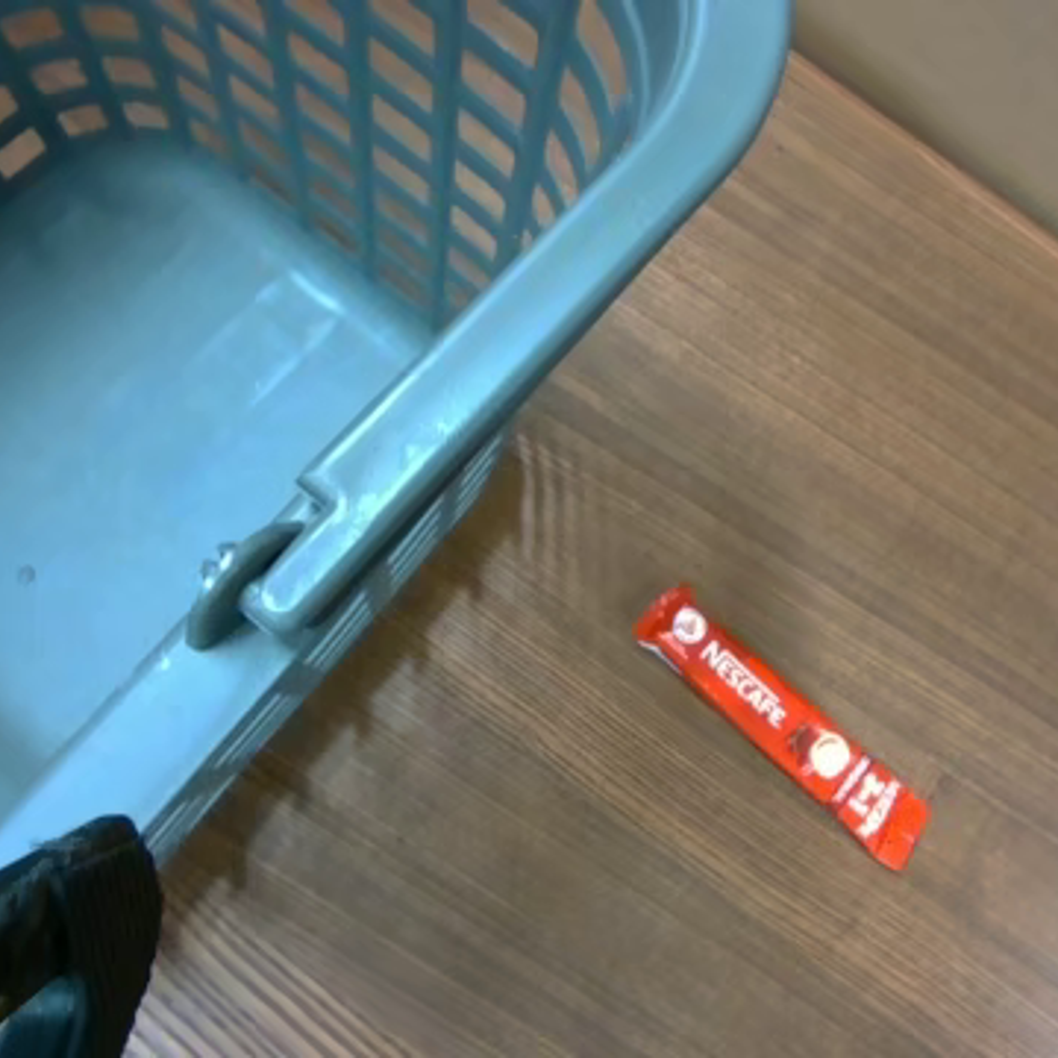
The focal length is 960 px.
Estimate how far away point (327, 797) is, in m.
0.391
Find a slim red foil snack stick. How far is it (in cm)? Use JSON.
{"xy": [883, 812], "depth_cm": 41.9}
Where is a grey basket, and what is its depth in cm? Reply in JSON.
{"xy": [157, 263], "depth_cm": 40.4}
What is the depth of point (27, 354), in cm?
38.6
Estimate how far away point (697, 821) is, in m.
0.411
